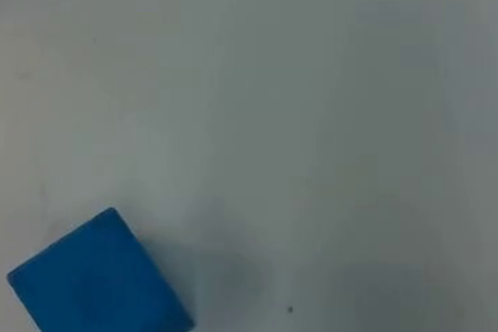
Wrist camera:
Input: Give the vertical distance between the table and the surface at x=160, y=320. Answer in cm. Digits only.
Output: 5.0
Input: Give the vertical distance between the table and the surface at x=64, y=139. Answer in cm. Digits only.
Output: 0.0
